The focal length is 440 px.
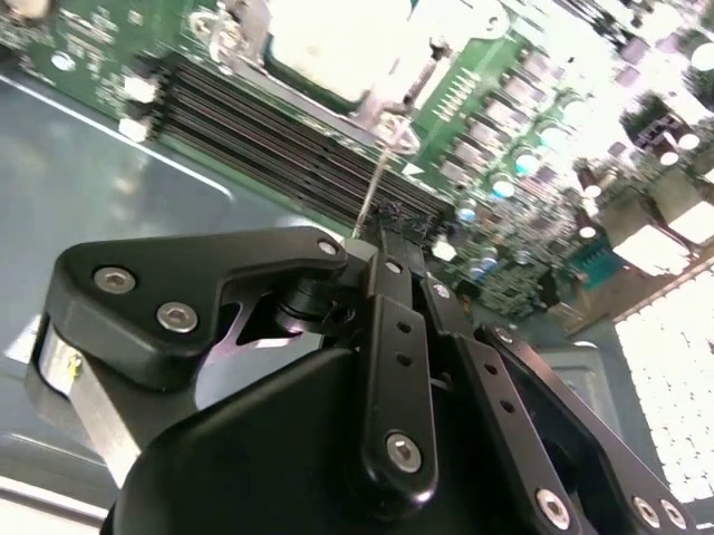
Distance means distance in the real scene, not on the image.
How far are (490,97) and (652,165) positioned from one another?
0.247 feet

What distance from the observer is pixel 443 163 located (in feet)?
0.623

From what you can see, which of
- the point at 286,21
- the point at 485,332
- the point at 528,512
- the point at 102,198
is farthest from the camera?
the point at 102,198

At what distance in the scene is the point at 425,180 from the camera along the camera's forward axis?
0.667 ft

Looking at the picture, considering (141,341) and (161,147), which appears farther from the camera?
(161,147)

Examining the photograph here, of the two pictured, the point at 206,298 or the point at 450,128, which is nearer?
the point at 206,298

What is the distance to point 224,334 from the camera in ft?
0.312

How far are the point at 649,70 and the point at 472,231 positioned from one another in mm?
94

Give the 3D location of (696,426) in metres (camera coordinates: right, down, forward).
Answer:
(0.115, 0.054, 0.148)

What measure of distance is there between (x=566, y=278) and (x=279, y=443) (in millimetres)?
201

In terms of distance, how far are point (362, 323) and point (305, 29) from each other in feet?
0.387

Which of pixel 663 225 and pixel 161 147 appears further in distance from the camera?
pixel 161 147

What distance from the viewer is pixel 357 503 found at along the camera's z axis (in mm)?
60

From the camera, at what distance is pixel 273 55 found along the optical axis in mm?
167

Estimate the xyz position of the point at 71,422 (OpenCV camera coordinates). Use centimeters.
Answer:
(-5.0, 2.8, 7.7)

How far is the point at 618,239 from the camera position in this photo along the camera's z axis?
0.180 m

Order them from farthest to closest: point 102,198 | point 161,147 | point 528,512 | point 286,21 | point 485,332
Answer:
point 161,147 → point 102,198 → point 286,21 → point 485,332 → point 528,512

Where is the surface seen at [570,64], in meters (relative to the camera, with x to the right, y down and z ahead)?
(0.079, -0.074, 0.160)

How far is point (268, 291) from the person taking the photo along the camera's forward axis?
0.104 metres

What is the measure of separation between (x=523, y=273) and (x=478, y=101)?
0.098 meters

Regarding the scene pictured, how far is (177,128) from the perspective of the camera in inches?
7.91

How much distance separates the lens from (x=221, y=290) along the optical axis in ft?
0.269
